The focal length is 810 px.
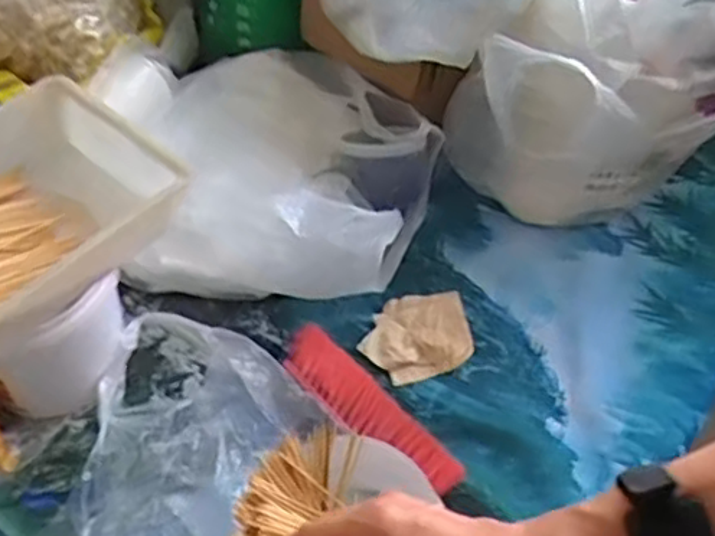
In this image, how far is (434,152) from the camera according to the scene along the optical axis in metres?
1.119

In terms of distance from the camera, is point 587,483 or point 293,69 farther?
point 293,69

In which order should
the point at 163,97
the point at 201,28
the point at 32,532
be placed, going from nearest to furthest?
1. the point at 32,532
2. the point at 163,97
3. the point at 201,28

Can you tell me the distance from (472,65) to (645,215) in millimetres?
352

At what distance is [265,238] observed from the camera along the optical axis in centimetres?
97.5

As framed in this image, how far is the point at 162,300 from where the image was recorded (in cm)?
103.4

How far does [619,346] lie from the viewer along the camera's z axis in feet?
3.505

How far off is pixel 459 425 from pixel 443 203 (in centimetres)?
32.9

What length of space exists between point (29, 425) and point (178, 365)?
7.18 inches

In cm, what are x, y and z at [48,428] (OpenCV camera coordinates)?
(-35.7, 18.6, 92.9)

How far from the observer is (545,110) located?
104.7 centimetres

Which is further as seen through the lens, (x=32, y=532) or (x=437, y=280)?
(x=437, y=280)

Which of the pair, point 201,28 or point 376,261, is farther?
point 201,28

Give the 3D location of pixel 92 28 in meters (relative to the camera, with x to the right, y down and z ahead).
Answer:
(-0.354, -0.321, 1.078)

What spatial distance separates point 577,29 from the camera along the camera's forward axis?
38.06 inches

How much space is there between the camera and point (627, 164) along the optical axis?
1.067 metres

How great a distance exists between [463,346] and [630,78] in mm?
376

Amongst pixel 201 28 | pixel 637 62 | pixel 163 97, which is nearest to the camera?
pixel 637 62

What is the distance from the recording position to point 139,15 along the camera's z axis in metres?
1.194

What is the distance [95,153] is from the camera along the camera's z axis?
896mm

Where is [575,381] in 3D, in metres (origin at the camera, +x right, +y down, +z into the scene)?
(0.271, 0.140, 1.016)

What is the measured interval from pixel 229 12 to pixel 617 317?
27.74 inches

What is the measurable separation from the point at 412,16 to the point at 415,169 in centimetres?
19.9
